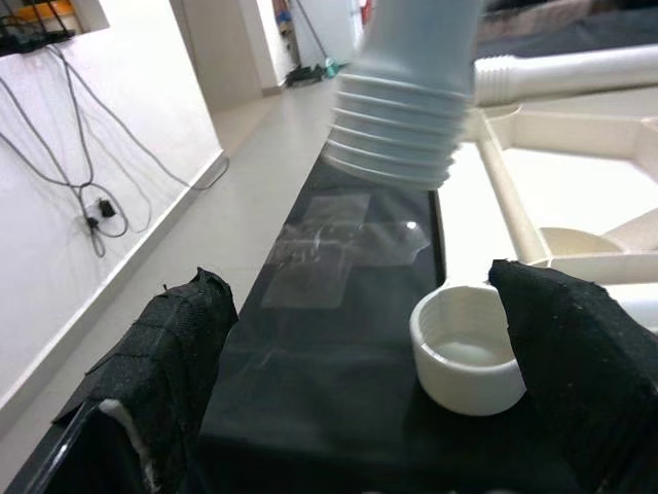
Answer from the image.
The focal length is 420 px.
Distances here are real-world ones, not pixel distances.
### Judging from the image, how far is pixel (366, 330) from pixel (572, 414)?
158 millimetres

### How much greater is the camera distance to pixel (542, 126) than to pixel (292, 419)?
175 millimetres

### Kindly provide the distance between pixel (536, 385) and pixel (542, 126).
345 millimetres

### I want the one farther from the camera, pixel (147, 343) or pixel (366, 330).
pixel (366, 330)

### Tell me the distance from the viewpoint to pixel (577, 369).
72 millimetres

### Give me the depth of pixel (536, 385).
84 millimetres

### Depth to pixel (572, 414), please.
73 millimetres

